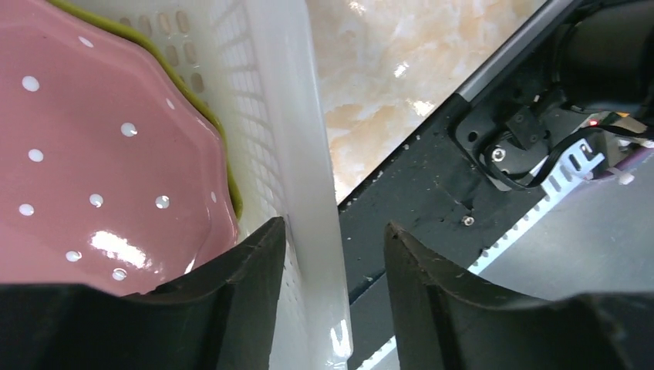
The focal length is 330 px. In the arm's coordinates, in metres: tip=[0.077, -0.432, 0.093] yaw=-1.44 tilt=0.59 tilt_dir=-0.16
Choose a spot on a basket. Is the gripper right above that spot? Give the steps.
Basket: at (271, 126)
Where the gripper would land: (332, 228)
Error right in the picture ≈ -0.025 m
Error up in the picture ≈ 0.049 m
Picture right, in the arm's axes = (cos(yaw), sin(yaw)) = (cos(-1.44), sin(-1.44)) = (0.130, -0.991)
Picture up, in the arm's axes = (-sin(yaw), cos(yaw)) = (0.991, 0.130)
Move = error right * picture right + error up * picture up = -0.025 * (0.130, -0.991) + 0.049 * (0.991, 0.130) = (0.045, 0.031) m
Goal = tip + move = (0.077, -0.432) + (0.045, 0.031) = (0.122, -0.401) m
Length of the move = sqrt(0.045^2 + 0.031^2) = 0.055 m
Lined up (within 0.02 m)? 0.055 >= 0.02, so no
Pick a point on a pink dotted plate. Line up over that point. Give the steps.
Pink dotted plate: at (116, 211)
Where the gripper would land: (332, 228)
Error right in the picture ≈ -0.108 m
Error up in the picture ≈ -0.002 m
Picture right, in the arm's axes = (cos(yaw), sin(yaw)) = (cos(-1.44), sin(-1.44)) = (0.130, -0.991)
Picture up, in the arm's axes = (-sin(yaw), cos(yaw)) = (0.991, 0.130)
Move = error right * picture right + error up * picture up = -0.108 * (0.130, -0.991) + (-0.002) * (0.991, 0.130) = (-0.016, 0.107) m
Goal = tip + move = (0.077, -0.432) + (-0.016, 0.107) = (0.061, -0.325) m
Length of the move = sqrt((-0.016)^2 + 0.107^2) = 0.108 m
Already lined up (within 0.02 m)? 0.108 >= 0.02, so no
